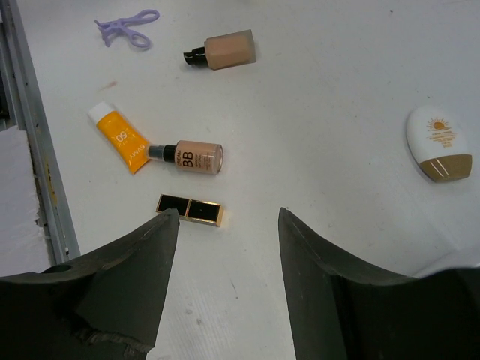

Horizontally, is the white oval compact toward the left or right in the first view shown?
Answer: right
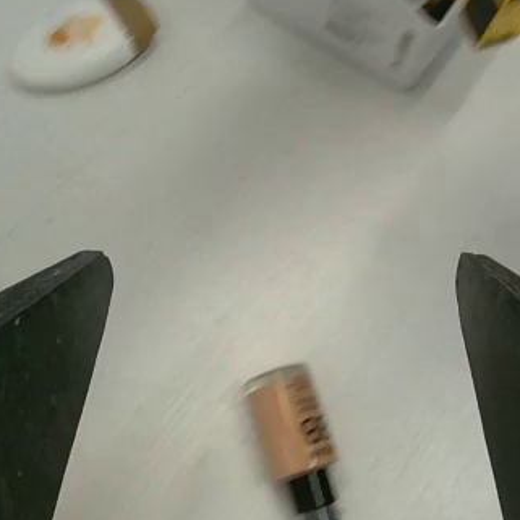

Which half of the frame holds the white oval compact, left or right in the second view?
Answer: left
